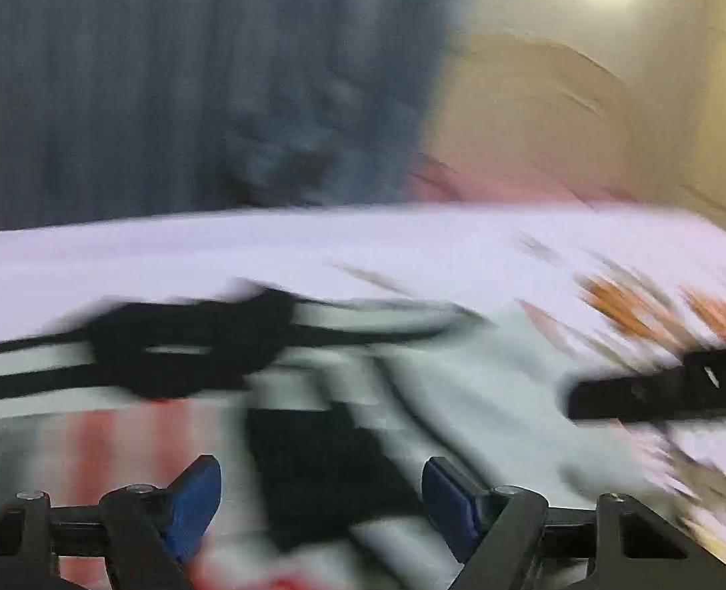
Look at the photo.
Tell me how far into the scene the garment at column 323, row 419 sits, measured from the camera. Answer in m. approx. 0.266 meters
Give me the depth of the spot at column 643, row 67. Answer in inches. approx. 70.6 inches
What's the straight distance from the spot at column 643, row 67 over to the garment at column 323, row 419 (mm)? approx. 2257 millimeters
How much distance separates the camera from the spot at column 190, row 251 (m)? approx. 0.422 meters
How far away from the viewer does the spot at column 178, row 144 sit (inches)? approx. 51.2 inches
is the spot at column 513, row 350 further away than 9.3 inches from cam yes
